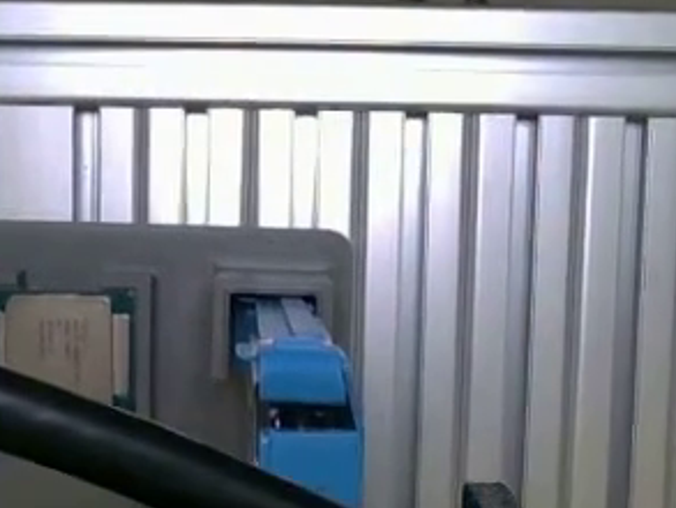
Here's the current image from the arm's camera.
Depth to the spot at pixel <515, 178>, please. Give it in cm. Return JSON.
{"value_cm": 34.2}

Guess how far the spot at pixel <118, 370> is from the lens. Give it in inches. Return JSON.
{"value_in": 12.3}

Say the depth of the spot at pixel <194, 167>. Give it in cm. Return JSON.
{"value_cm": 33.0}

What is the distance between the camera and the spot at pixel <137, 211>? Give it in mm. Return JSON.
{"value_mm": 328}

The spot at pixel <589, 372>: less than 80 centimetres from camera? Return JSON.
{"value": true}

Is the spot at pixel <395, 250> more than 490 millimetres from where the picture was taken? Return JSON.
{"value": false}

